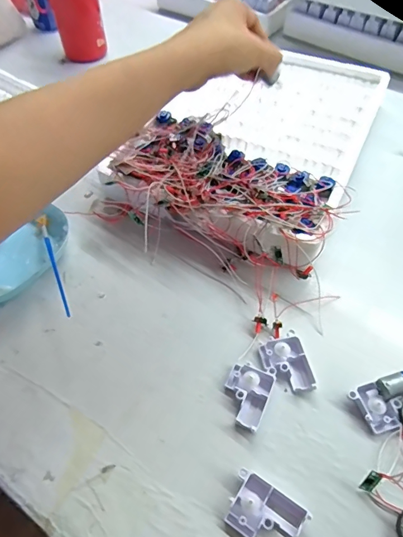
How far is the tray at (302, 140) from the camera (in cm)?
49.7
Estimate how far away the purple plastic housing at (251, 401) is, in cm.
32.1
